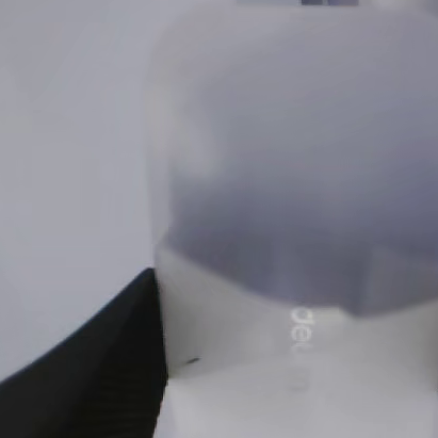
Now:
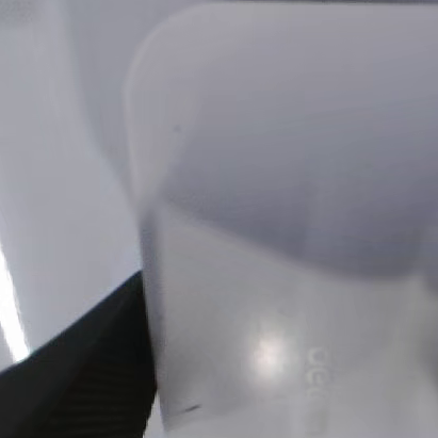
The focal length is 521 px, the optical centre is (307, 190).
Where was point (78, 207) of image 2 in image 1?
[125, 134]
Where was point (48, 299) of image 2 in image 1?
[108, 196]
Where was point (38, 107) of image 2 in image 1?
[106, 81]
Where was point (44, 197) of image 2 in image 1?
[108, 131]
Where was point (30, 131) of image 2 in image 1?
[102, 95]
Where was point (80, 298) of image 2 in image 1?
[126, 193]
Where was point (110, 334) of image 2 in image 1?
on the gripper
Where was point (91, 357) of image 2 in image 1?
on the gripper
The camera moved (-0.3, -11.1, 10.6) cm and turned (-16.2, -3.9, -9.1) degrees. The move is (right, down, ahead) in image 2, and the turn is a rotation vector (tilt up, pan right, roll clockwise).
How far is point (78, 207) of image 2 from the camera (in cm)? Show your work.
Same point in image 1: (125, 134)
Lens distortion: small
Corrected for the turn = (125, 134) rotated by (16.2, 3.9, 9.1) degrees = (175, -49)
Parallax in y = -49 - 207 = -256 px
Pixels from centre = -49 - 190 = -239 px
Depth = (focal length · move down - pixels from centre · move ahead) / parallax = (521 · (-11.1) - (-239) · 10.6) / (-256) = (-5783.1 - (-2533.4)) / (-256) = -3249.7 / (-256) = 12.7 cm
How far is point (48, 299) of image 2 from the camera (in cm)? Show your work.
Same point in image 1: (108, 196)
Lens distortion: small
Corrected for the turn = (108, 196) rotated by (16.2, 3.9, 9.1) degrees = (153, 17)
Parallax in y = 17 - 299 = -282 px
Pixels from centre = 17 - 190 = -173 px
Depth = (focal length · move down - pixels from centre · move ahead) / parallax = (521 · (-11.1) - (-173) · 10.6) / (-282) = (-5783.1 - (-1833.8)) / (-282) = -3949.3 / (-282) = 14.0 cm
